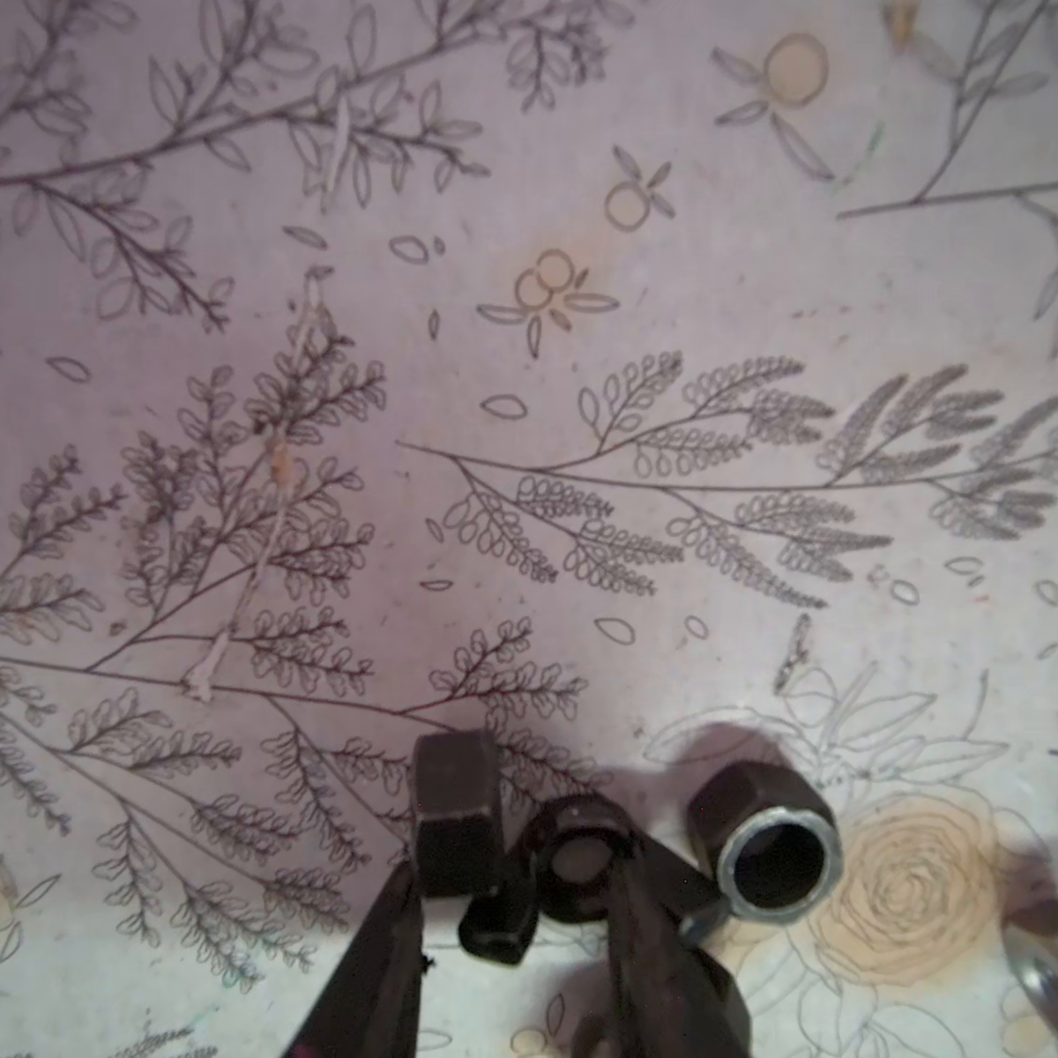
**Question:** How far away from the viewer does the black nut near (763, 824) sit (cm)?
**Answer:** approx. 9.2 cm

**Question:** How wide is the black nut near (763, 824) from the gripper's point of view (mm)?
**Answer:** approx. 21 mm

